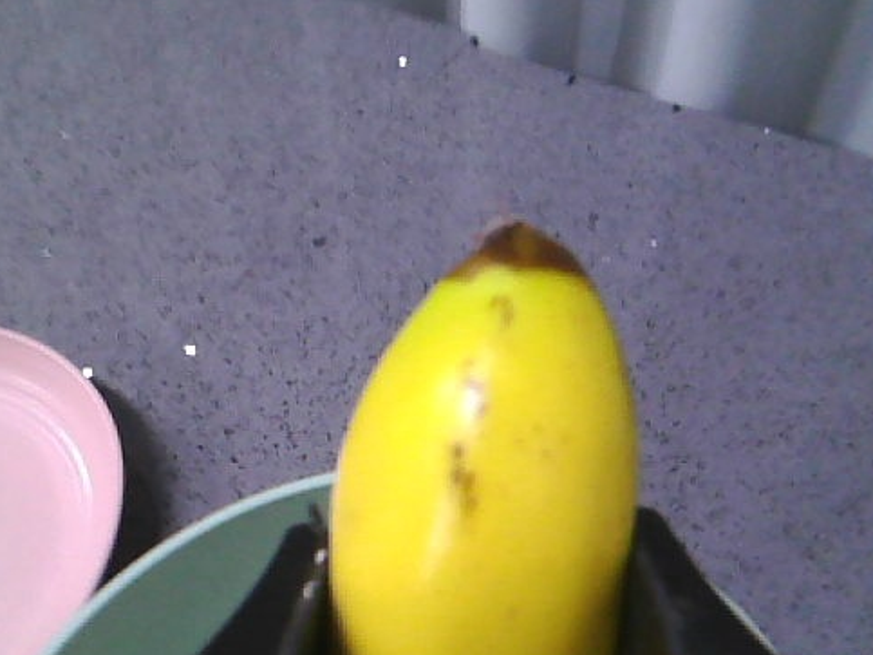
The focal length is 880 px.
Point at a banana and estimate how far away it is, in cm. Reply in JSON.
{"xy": [485, 494], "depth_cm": 8.7}
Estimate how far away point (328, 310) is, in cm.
40.5
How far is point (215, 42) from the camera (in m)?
0.551
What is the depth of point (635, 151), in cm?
48.0
